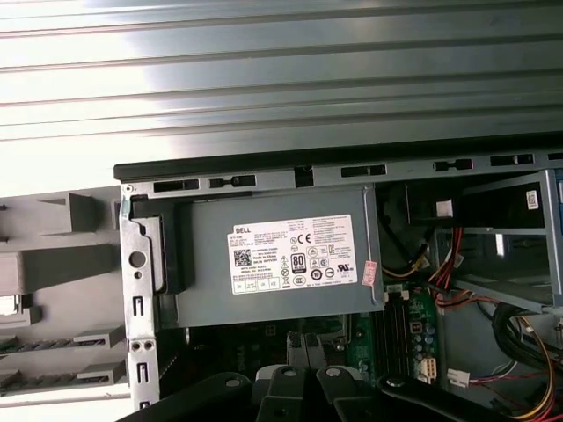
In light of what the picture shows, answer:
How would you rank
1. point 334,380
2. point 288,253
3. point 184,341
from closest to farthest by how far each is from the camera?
1. point 334,380
2. point 288,253
3. point 184,341

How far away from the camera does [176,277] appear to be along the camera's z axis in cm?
20.4

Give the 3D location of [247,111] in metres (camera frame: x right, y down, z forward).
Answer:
(-0.037, -0.114, 0.380)

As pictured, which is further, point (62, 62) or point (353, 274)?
point (62, 62)

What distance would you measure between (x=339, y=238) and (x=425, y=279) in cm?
16.0

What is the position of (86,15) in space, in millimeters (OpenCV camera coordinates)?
(-216, -222, 381)

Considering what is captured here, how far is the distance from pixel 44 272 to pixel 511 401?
0.457 metres

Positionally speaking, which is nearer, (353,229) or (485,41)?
(353,229)

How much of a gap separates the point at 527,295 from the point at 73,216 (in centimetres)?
38.9

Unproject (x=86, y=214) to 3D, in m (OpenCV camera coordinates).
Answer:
(-0.199, -0.002, 0.352)

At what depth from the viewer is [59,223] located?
1.199 ft

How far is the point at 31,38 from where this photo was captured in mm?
380

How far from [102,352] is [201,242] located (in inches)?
9.37

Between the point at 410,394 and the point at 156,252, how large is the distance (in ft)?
0.503

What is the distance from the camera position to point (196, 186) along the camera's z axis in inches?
8.15

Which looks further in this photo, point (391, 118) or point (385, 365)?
point (391, 118)

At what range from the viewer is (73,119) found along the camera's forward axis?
0.377 meters

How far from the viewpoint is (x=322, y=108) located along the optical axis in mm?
380

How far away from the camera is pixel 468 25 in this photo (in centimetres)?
38.6

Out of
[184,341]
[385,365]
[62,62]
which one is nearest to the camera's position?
[184,341]

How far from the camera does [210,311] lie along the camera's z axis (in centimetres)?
21.3

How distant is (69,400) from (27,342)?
76 millimetres

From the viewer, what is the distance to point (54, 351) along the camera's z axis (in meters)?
0.343
